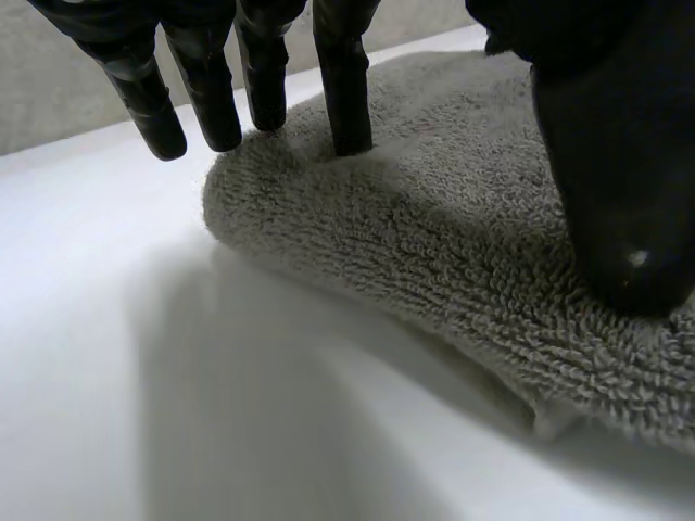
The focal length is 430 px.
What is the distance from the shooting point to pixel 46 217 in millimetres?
319

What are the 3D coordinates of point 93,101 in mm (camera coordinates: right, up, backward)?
(-336, 215, -557)

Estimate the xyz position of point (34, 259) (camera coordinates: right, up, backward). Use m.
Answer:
(-0.197, 0.003, -0.265)

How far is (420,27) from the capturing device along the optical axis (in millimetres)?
765

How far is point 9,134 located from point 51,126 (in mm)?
46

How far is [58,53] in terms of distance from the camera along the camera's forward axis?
519 mm

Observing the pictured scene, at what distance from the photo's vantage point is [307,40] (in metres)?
0.670

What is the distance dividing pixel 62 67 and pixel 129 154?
219 mm

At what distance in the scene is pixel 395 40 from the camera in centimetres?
75.0

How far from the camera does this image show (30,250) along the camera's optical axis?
277mm

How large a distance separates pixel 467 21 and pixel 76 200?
0.773 meters

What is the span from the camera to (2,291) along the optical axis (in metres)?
0.240

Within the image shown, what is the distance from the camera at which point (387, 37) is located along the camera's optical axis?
29.07 inches

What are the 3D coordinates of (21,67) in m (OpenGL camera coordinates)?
(-0.392, 0.236, -0.507)

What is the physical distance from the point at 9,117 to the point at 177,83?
20.7 centimetres

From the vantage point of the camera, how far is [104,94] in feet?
1.837
